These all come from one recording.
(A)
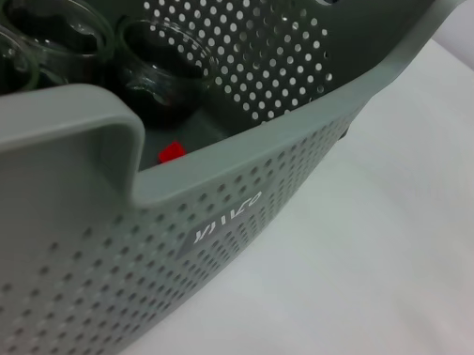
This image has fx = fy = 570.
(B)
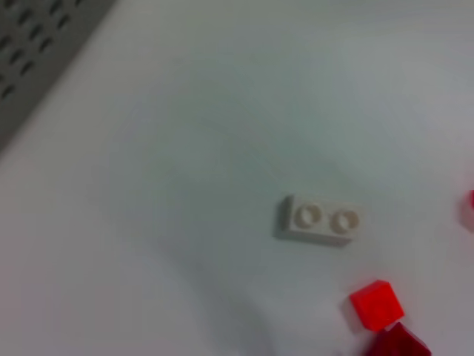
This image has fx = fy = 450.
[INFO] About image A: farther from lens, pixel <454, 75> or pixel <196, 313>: pixel <454, 75>
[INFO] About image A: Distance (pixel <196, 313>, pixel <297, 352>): 2.6 in
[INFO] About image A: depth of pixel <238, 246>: 12.1 in
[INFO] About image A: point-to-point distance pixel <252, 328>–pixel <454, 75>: 23.6 in
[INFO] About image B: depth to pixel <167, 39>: 7.9 in
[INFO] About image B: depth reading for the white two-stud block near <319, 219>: 7.3 in
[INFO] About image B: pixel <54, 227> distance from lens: 7.3 in
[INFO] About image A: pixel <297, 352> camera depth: 13.2 in
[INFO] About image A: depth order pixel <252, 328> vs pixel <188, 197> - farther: pixel <252, 328>
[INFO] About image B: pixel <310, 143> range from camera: 7.9 in
